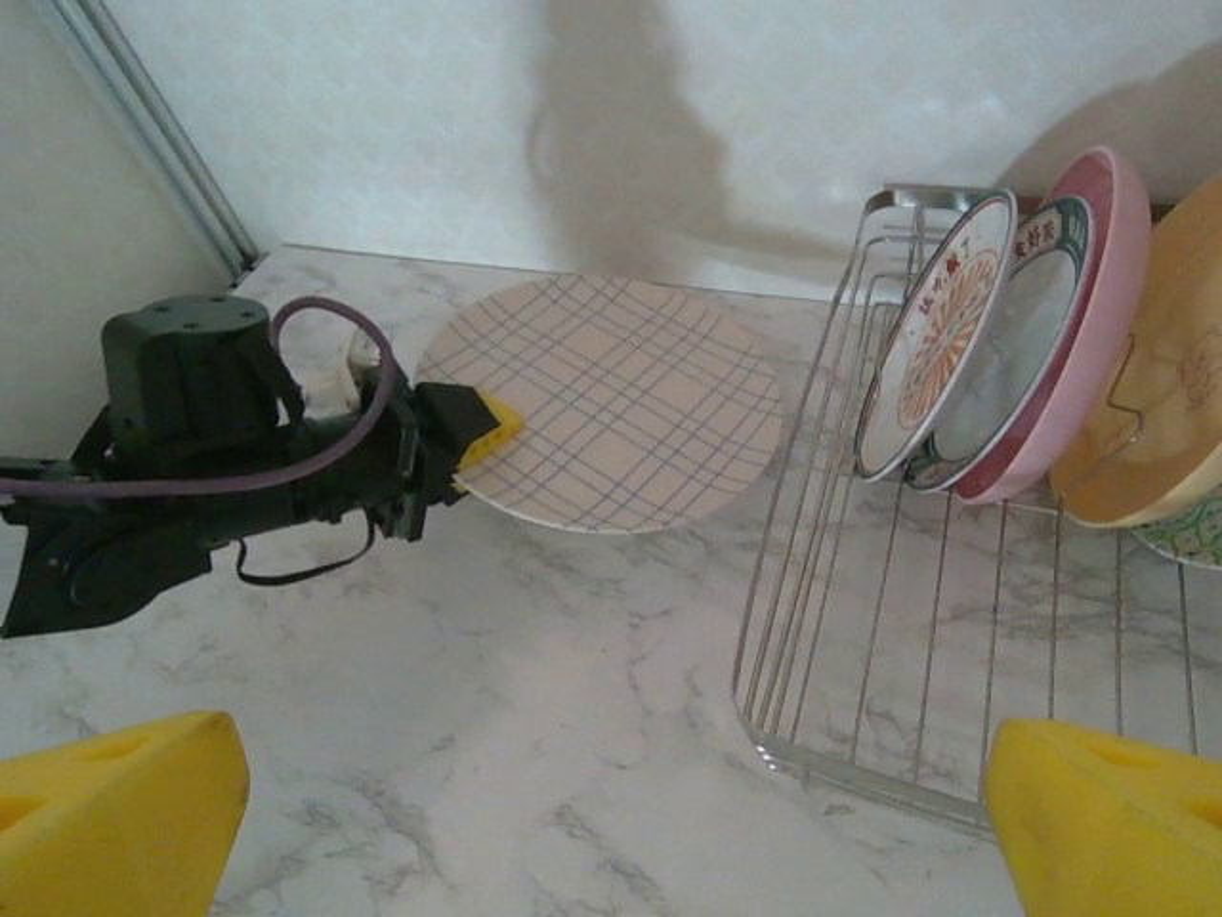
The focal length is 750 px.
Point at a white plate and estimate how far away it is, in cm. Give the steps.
Location: (1041, 297)
Edges: (948, 486), (1082, 199)
Size in the image = sqrt((1082 - 948)^2 + (486 - 199)^2) = 317 px
Actual size: about 16.3 cm
Depth = focal length * actual size / size in the image = 750 * 16.3 / 317 = 38.6 cm
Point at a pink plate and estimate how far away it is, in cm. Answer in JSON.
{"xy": [1100, 176], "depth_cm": 37.0}
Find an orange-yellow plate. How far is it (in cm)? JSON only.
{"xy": [1169, 467], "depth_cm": 35.2}
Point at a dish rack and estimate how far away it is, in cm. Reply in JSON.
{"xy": [913, 619], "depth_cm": 44.3}
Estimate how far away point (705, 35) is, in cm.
49.2
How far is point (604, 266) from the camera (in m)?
0.69
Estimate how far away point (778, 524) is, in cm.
50.0
